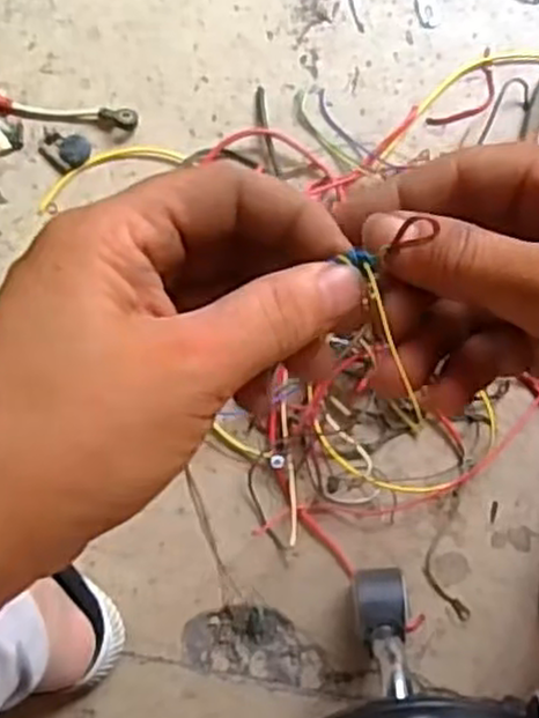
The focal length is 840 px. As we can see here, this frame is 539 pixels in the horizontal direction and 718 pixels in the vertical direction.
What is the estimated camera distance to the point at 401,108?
0.682 m

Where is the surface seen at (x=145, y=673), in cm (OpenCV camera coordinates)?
(-9.4, 24.5, 66.3)

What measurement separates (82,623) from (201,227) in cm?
46.4

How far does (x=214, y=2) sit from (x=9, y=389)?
1.876 ft

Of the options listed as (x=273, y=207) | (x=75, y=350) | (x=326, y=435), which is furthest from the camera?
(x=326, y=435)

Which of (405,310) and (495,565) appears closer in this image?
(405,310)

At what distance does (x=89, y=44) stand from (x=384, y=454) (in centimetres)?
39.7

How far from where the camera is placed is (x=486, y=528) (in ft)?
2.192

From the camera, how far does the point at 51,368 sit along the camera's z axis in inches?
7.79

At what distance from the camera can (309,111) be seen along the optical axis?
0.685 metres

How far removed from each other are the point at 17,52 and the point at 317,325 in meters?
0.551

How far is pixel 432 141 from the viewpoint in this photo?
68.3 centimetres

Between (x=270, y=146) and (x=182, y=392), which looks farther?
(x=270, y=146)

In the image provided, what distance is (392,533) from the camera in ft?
2.185

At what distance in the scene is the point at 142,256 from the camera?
0.218m

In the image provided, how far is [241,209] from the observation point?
23.2cm

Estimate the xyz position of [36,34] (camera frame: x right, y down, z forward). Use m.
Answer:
(-0.176, -0.250, 0.691)

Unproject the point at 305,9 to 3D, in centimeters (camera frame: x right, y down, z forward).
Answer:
(3.2, -28.0, 69.0)

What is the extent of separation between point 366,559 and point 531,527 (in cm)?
13.8

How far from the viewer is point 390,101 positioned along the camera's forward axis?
2.244 ft

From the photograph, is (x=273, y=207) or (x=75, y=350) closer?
(x=75, y=350)

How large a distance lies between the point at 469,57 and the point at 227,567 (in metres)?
0.458

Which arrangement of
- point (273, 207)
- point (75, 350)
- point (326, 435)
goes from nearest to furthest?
point (75, 350) < point (273, 207) < point (326, 435)
